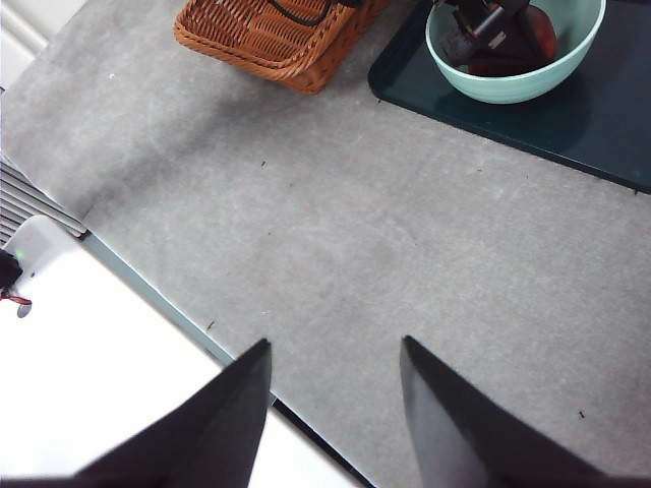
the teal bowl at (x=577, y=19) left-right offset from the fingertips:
0.179 m to the right
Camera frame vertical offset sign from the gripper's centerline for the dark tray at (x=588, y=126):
Up
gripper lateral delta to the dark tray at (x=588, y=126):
0.183 m to the right
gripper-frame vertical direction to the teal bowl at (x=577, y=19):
Up
